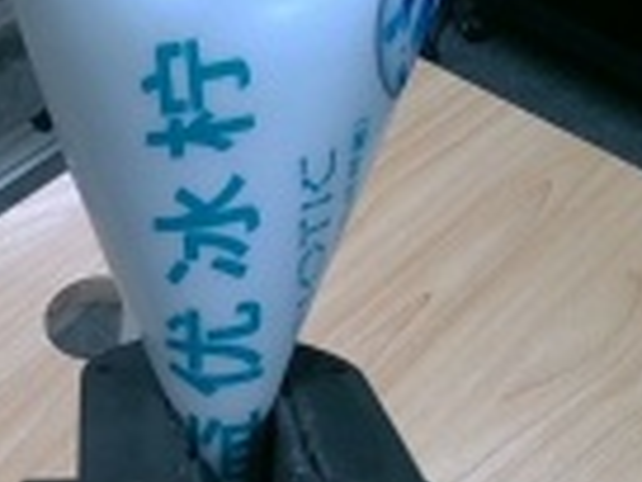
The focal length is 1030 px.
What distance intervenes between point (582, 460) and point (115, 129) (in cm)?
38.6

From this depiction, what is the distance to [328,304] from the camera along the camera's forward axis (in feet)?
1.549

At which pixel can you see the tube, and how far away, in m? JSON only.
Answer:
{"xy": [219, 87], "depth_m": 0.068}

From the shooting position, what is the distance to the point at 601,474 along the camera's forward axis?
0.423 m

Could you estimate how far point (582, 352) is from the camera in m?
0.465

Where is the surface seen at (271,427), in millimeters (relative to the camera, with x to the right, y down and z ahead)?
(-5, 17, 93)

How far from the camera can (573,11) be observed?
61.30 inches

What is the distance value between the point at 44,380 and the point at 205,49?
384 millimetres

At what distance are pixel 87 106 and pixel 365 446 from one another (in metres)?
0.036

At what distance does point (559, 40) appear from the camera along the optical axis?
159.3 cm

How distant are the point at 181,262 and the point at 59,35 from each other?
1.9 cm

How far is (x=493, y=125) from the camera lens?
1.865 ft

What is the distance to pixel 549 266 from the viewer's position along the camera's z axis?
500 millimetres

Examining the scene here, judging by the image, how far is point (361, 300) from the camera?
1.563 feet

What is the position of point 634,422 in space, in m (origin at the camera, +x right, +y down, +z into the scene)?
(0.124, 0.075, 0.443)
